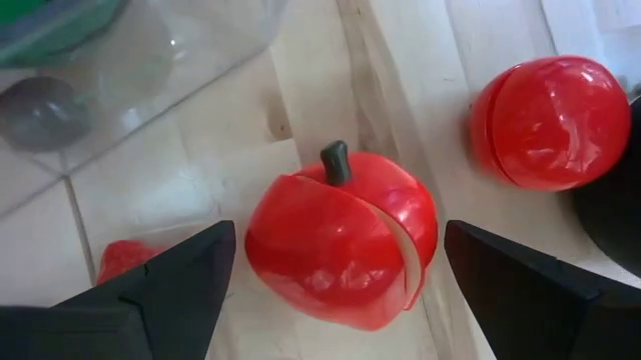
1. How far would my fingertips travel in a straight line to get to the red apple at (341, 251)?
Approx. 2.2 cm
